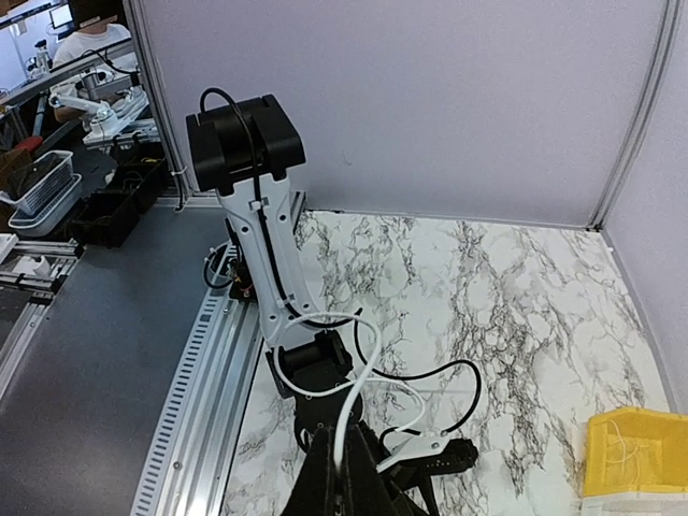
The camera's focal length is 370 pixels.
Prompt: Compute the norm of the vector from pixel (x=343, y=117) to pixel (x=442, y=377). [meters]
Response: 0.511 meters

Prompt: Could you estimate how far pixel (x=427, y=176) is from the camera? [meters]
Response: 0.774 meters

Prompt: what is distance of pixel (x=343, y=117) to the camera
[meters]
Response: 0.702 meters

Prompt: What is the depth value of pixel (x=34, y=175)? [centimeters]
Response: 117.5 centimeters

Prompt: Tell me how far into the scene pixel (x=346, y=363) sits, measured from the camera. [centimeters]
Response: 39.5 centimeters

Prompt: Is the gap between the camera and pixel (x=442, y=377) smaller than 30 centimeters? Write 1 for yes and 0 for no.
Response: 0

